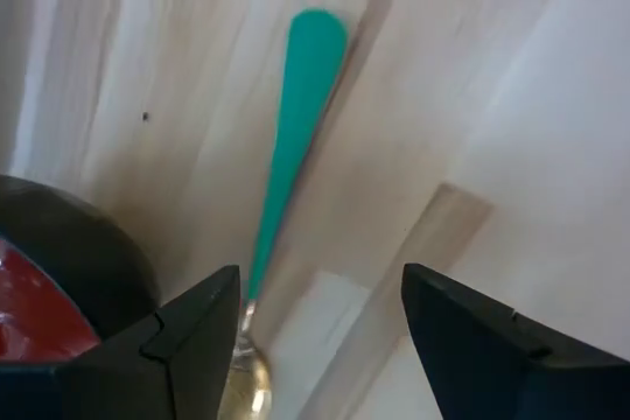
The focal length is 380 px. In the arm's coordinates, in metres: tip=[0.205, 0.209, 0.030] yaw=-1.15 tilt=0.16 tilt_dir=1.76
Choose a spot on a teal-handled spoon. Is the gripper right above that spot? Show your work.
Teal-handled spoon: pixel (292, 152)
Spot straight below the gripper: (331, 229)
Offset right in the image ~ -0.015 m
Offset up in the image ~ 0.031 m
Image right, in the arm's axes = (cos(yaw), sin(yaw)) = (cos(-1.15), sin(-1.15)) = (0.408, -0.913)
Image up, in the arm's axes = (-sin(yaw), cos(yaw)) = (0.913, 0.408)
Move = offset right * image right + offset up * image up = -0.015 * (0.408, -0.913) + 0.031 * (0.913, 0.408) = (0.022, 0.026) m
Goal = tip + move = (0.205, 0.209) + (0.022, 0.026) = (0.227, 0.235) m
Distance to move = sqrt(0.022**2 + 0.026**2) = 0.034 m
Lined up (within 0.02 m)? 0.034 >= 0.02, so no
